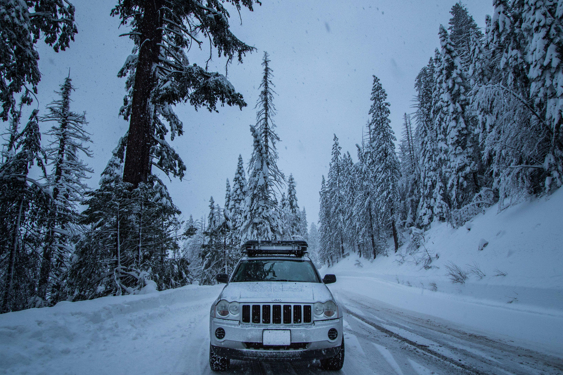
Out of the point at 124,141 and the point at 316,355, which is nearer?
the point at 316,355

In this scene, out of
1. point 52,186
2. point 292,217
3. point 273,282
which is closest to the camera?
point 273,282

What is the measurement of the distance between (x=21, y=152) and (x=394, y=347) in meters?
13.2

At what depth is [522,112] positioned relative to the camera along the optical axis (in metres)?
10.1

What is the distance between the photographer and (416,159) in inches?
1152

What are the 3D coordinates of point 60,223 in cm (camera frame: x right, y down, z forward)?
(-940, 154, 1135)

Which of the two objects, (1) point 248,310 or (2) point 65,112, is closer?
(1) point 248,310

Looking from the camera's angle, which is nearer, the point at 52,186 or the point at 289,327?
the point at 289,327

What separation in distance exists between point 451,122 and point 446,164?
313cm

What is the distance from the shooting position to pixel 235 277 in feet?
15.0

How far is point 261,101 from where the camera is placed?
18.6m

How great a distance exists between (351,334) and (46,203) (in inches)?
433

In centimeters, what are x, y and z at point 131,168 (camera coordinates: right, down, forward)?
(-419, -51, 753)

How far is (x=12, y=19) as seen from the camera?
4.87m

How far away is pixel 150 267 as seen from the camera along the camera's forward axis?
7.97 meters

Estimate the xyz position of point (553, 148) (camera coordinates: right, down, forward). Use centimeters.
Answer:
(884, -126, 910)

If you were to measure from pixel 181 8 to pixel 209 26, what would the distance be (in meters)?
0.84

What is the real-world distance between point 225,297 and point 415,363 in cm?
271

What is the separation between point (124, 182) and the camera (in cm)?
733

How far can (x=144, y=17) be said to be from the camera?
8.06m

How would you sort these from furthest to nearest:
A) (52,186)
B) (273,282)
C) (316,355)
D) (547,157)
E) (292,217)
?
(292,217)
(52,186)
(547,157)
(273,282)
(316,355)

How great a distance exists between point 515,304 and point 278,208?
44.2ft

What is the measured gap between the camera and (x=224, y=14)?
8.48 m
